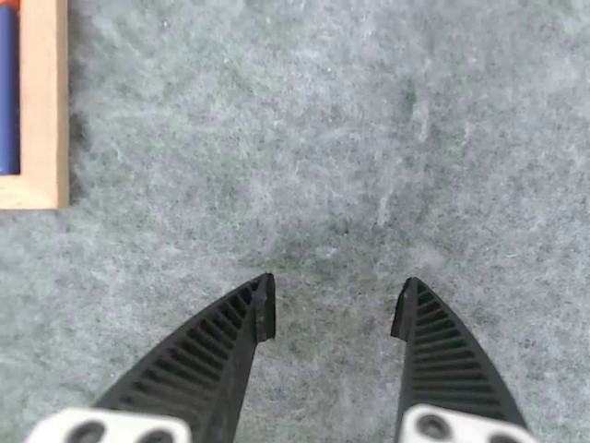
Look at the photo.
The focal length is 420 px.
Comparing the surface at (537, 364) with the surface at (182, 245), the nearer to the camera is the surface at (182, 245).
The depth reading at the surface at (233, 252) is 138 millimeters.
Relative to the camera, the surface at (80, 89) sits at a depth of 129 millimeters.
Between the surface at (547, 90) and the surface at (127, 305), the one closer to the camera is the surface at (127, 305).
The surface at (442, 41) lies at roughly 150 millimeters from the camera.
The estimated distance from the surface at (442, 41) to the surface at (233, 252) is 105 millimeters.
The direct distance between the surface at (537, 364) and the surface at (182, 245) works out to 140 millimeters.
